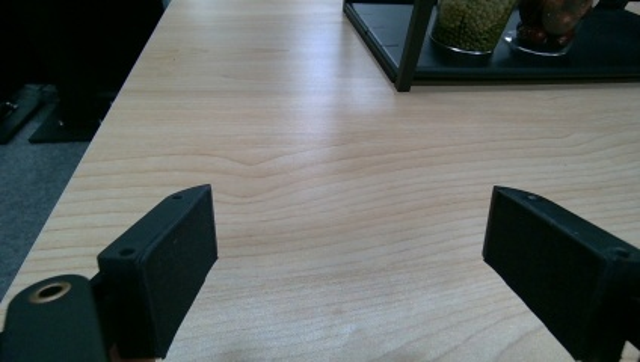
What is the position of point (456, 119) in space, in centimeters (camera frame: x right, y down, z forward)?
(9.7, -4.4, 23.2)

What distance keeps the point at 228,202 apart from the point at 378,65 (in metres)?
0.196

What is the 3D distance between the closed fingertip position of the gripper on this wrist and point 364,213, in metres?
0.052

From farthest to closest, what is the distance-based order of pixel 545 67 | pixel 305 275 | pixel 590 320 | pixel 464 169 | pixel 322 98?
1. pixel 545 67
2. pixel 322 98
3. pixel 464 169
4. pixel 305 275
5. pixel 590 320

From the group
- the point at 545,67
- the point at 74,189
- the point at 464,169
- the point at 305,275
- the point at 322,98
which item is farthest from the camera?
the point at 545,67

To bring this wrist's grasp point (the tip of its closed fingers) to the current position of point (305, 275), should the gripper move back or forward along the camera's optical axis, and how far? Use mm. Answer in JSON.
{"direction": "forward", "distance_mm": 23}

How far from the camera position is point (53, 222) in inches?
5.80

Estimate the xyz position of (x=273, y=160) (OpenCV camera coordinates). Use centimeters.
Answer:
(-2.6, -1.2, 18.7)

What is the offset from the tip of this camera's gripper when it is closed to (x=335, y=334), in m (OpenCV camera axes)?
(-0.004, 0.049, 0.006)

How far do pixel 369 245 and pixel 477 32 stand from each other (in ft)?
0.793

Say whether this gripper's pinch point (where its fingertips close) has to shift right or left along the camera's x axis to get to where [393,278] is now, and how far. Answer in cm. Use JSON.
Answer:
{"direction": "right", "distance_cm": 2.1}

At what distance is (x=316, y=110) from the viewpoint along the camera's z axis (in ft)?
0.751

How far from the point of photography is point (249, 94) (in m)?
0.239

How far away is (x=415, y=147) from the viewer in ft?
0.673

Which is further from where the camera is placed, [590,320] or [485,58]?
[485,58]

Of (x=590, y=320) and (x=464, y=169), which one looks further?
(x=464, y=169)

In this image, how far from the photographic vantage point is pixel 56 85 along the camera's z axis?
1.123 m

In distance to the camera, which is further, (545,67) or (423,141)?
(545,67)

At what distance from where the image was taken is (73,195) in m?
0.160

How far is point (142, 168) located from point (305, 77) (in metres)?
0.144

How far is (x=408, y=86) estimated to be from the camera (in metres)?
0.254

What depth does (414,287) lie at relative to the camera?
0.444 feet

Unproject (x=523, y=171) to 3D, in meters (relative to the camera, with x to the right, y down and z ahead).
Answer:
(0.121, -0.006, 0.194)

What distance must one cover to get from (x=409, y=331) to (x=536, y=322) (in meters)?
0.051

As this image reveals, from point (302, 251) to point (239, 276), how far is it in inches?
1.14

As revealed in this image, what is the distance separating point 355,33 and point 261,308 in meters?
0.303

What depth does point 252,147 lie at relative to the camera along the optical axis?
195 millimetres
